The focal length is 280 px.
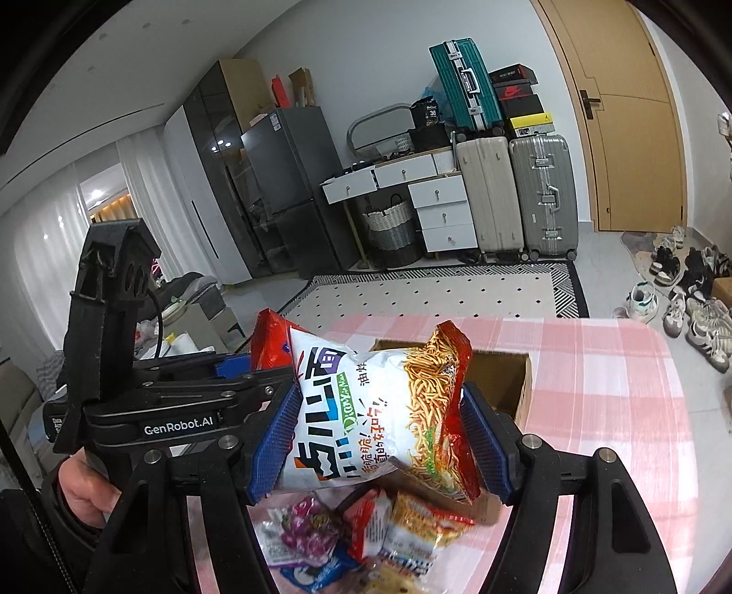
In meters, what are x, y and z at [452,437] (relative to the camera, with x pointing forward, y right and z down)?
(0.092, 0.026, 0.043)

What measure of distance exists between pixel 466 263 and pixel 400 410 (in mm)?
1757

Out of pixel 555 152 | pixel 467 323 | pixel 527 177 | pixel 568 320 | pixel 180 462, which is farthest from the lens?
pixel 527 177

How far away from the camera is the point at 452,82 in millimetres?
1117

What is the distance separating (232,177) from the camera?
7.030ft

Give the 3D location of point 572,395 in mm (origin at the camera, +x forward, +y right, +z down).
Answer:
(296, 255, 104)

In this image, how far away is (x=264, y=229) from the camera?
239.0 centimetres

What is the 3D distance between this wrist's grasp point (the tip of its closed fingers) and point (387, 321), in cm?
46.8

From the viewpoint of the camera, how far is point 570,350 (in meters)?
0.357

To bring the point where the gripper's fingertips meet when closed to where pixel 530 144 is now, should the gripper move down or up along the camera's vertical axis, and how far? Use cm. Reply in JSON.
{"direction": "up", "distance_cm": 94.9}

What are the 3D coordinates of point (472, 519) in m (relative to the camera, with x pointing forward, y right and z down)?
(0.202, 0.088, 0.190)

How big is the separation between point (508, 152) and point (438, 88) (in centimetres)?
66.9

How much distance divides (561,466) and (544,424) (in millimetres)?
281

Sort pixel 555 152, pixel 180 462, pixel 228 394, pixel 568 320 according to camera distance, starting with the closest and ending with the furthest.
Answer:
pixel 180 462 < pixel 228 394 < pixel 568 320 < pixel 555 152

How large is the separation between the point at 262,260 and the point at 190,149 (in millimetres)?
1575

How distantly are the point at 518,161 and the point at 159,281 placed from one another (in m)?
4.040

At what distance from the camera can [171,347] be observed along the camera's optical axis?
1.953 ft

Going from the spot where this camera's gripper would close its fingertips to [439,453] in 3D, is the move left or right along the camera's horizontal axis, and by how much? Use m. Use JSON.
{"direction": "right", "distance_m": 0.019}

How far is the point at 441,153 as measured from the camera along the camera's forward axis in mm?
1420

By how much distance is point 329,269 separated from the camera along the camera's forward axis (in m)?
2.226

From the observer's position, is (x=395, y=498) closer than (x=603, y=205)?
Yes

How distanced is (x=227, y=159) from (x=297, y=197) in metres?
0.977

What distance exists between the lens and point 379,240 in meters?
1.933

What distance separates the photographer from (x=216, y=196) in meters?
2.348

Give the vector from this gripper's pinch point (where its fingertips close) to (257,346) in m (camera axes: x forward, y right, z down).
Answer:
(0.039, -0.079, -0.018)

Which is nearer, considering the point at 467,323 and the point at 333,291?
the point at 467,323

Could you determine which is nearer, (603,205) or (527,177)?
(527,177)
